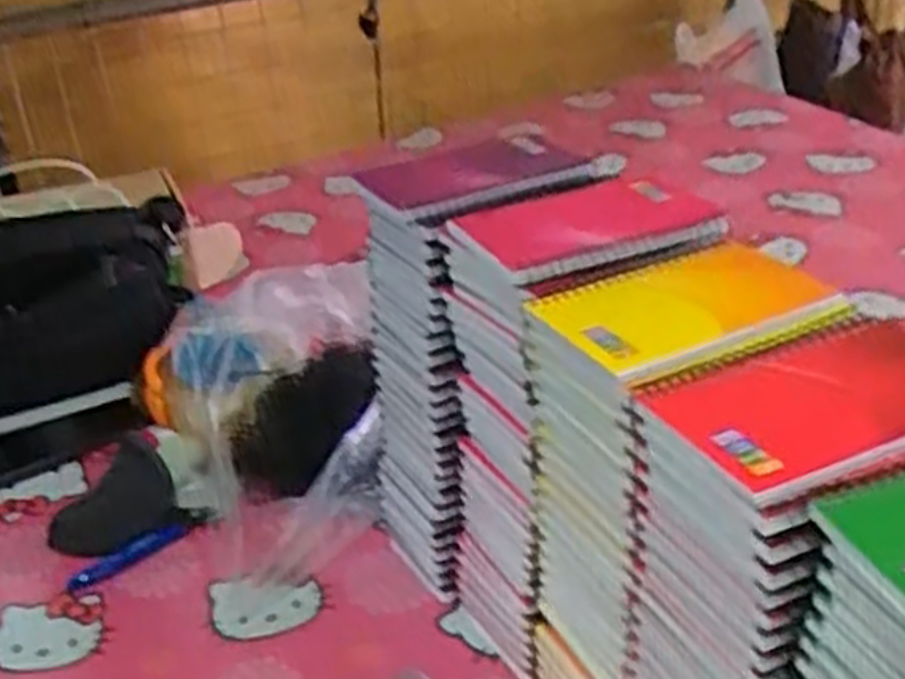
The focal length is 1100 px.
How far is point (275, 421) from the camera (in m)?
0.85
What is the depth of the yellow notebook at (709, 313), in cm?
54.0
